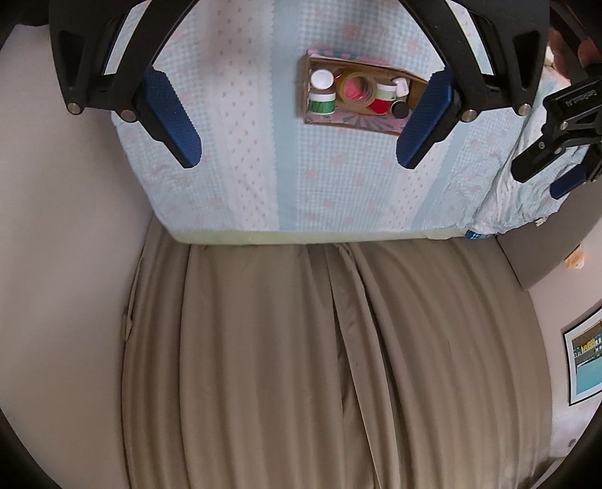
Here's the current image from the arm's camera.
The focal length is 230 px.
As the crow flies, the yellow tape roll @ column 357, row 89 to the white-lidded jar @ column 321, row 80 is 12.5 centimetres.
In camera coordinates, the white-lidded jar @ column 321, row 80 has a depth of 41.7 centimetres.
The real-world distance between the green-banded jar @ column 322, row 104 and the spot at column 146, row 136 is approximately 52.8 centimetres.
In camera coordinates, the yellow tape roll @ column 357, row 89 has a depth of 49.0 centimetres.
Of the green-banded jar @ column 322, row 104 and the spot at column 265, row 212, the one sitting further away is the spot at column 265, row 212.
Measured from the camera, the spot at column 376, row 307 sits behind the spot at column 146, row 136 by 31.4 centimetres.
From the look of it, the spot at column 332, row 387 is 69.5 centimetres from the camera.
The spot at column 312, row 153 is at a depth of 68.2 centimetres.
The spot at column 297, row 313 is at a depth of 88.2 centimetres.
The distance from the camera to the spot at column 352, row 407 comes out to 66.1 centimetres.
